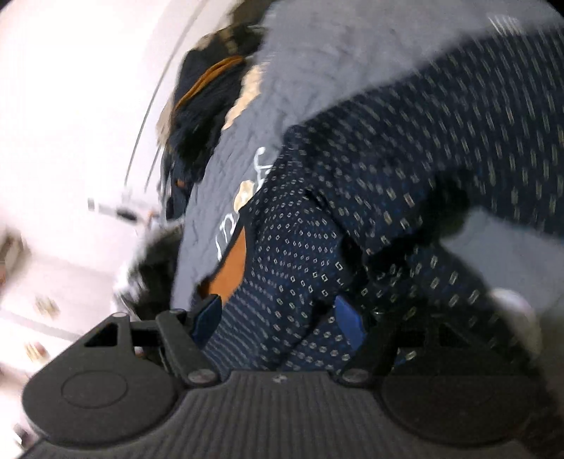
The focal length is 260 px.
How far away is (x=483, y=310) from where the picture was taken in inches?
3.94

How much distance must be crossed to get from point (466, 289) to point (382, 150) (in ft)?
0.366

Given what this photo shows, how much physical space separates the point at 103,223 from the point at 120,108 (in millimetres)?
1003

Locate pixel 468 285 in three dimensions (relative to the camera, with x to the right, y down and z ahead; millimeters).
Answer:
(102, 27, 113)

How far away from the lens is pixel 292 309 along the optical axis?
0.212 metres

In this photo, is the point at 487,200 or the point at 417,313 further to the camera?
the point at 417,313

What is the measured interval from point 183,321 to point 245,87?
0.722m

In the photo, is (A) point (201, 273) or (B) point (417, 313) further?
(A) point (201, 273)

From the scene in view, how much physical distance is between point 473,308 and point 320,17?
52.7 centimetres

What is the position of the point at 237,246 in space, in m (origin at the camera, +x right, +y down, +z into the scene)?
(-0.060, 0.015, 0.382)

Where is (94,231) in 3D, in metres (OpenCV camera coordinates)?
(-1.593, -0.049, 1.869)

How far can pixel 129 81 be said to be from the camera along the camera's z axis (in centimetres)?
121.0

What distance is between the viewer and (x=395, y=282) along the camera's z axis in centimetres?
15.6

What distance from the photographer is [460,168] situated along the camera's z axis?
0.105m

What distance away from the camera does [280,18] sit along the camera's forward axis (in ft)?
1.986

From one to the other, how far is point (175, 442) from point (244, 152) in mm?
491

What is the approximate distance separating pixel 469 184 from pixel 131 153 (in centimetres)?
186.9

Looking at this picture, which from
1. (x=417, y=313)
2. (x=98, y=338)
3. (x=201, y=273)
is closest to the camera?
(x=98, y=338)

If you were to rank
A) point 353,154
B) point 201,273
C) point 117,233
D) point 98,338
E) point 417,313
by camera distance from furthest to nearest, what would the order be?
point 117,233 > point 201,273 > point 353,154 > point 417,313 > point 98,338

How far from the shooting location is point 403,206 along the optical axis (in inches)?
4.73

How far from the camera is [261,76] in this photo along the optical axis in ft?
1.833

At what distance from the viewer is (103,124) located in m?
1.341
